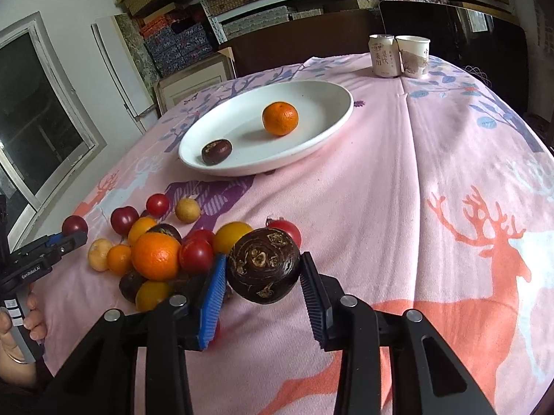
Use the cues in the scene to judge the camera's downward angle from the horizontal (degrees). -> about 43 deg
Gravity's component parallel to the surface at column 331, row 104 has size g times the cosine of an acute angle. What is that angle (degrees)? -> about 56 deg
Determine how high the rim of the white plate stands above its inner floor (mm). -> about 30 mm
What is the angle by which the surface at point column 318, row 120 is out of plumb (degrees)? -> about 87 deg
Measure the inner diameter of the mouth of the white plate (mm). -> about 245 mm
